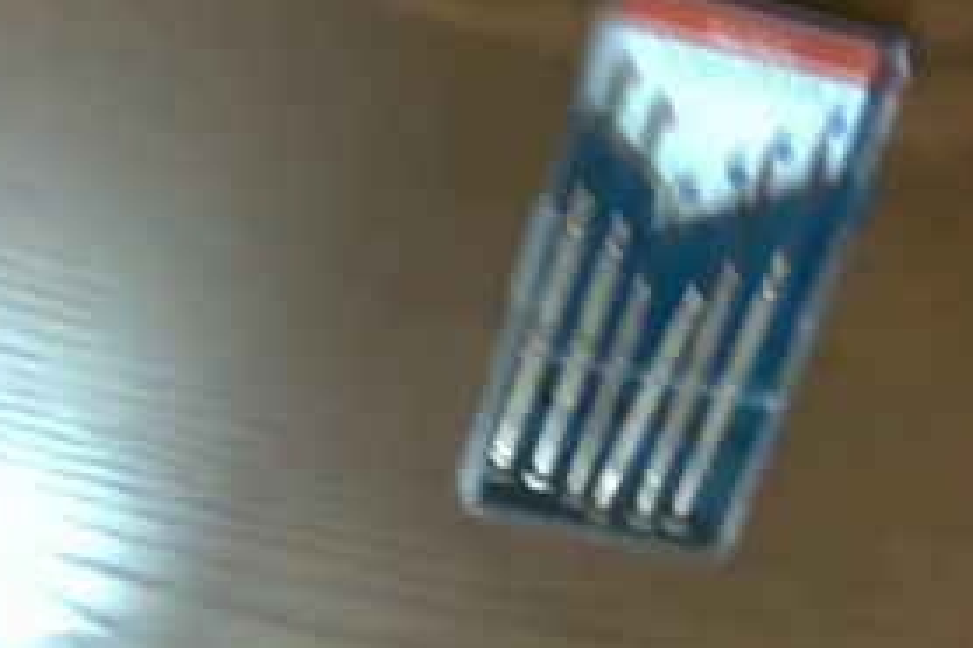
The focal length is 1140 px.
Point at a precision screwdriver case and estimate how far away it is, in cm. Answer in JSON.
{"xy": [705, 197], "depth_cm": 26.9}
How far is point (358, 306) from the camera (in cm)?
28.2
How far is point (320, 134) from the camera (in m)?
0.267
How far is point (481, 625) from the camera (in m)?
0.316
